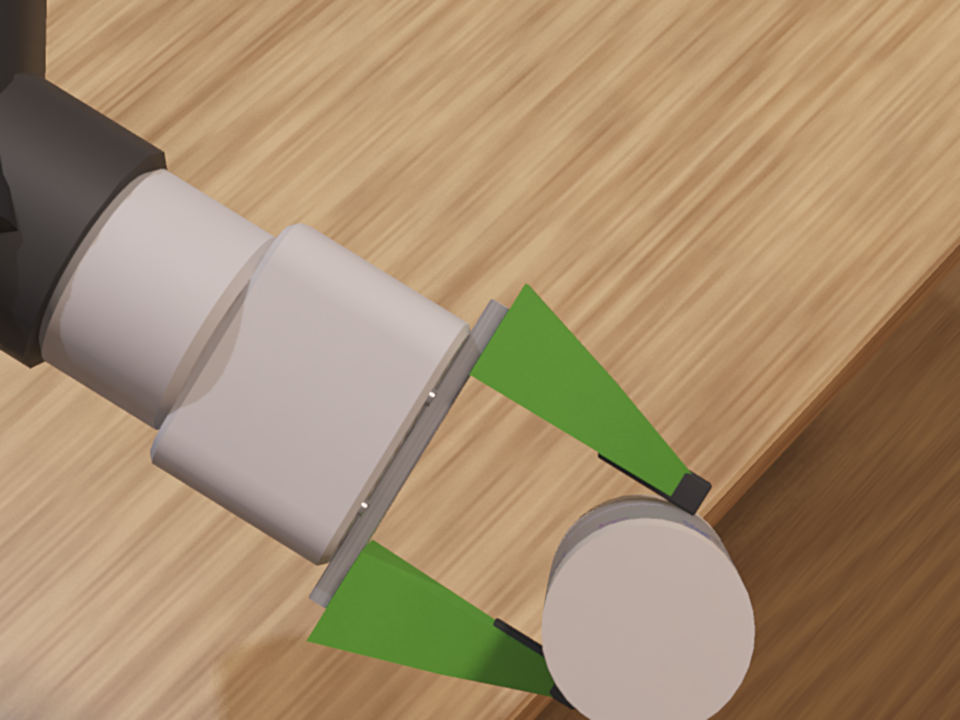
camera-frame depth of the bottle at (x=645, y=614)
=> 50.4 cm
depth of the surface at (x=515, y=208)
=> 92.1 cm
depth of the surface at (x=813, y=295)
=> 89.6 cm
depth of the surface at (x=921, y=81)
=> 95.3 cm
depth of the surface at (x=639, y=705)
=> 50.5 cm
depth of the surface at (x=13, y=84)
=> 55.1 cm
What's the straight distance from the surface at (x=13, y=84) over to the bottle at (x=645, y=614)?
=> 21.5 cm
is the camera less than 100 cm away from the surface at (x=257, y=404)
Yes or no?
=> yes
